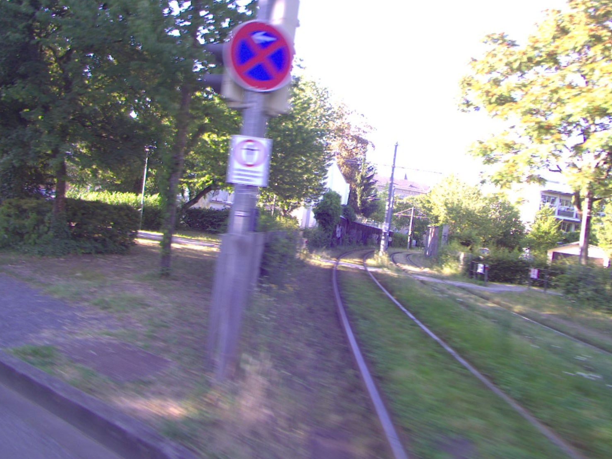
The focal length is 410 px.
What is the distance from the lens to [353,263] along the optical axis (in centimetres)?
2119

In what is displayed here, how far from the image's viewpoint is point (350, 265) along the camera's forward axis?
19612mm

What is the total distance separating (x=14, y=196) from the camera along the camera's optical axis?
421 inches

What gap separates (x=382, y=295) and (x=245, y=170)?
7635 millimetres

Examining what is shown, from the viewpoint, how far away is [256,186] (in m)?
3.52

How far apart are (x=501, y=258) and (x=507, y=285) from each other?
219cm

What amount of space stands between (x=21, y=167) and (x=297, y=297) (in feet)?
25.5

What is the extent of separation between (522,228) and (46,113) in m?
47.1

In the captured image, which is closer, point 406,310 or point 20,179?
point 406,310

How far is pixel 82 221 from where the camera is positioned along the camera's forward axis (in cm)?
1041

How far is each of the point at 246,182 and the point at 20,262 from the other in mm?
6756

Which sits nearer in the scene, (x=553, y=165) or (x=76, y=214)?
(x=76, y=214)

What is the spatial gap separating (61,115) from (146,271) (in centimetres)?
336

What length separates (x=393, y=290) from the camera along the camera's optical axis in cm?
1165

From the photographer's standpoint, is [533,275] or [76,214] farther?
[533,275]

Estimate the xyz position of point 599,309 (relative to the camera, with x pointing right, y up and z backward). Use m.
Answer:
(9.04, -2.35, -11.96)

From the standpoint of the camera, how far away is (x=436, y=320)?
7.83 metres

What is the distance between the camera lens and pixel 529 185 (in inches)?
775

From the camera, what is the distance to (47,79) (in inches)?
372

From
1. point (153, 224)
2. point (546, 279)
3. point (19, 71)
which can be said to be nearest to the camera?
point (19, 71)

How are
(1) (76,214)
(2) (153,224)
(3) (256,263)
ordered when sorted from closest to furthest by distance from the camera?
(3) (256,263)
(1) (76,214)
(2) (153,224)

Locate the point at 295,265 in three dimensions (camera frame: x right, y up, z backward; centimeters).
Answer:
(-28, -103, -1214)

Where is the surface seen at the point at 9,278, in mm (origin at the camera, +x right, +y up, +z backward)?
(-4811, -771, -6995)
